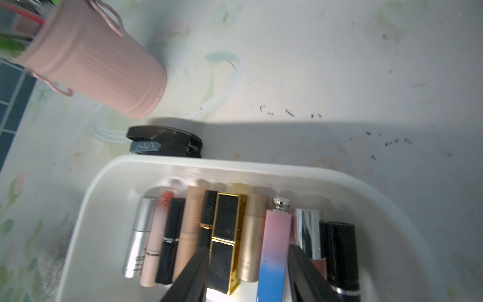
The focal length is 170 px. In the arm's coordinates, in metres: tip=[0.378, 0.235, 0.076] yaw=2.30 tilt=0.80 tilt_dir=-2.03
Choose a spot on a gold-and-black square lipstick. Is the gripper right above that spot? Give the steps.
Gold-and-black square lipstick: pixel (224, 235)
Going straight down, the gripper lands at: (260, 241)
Offset right in the picture ≈ -0.030 m
Offset up in the picture ≈ 0.001 m
Picture right, in the arm's axes = (cos(yaw), sin(yaw)) = (cos(2.30), sin(2.30)) = (-0.666, 0.746)
Picture up, in the arm's axes = (-sin(yaw), cos(yaw)) = (-0.746, -0.666)
Move = offset right × picture right + offset up × picture up = -0.030 × (-0.666, 0.746) + 0.001 × (-0.746, -0.666) = (0.019, -0.023) m
Goal = tip + move = (0.378, 0.235) + (0.019, -0.023) = (0.397, 0.212) m
Distance to move = √(0.019² + (-0.023)²) = 0.030 m
Lined up (within 0.02 m)? 0.030 ≥ 0.02, so no
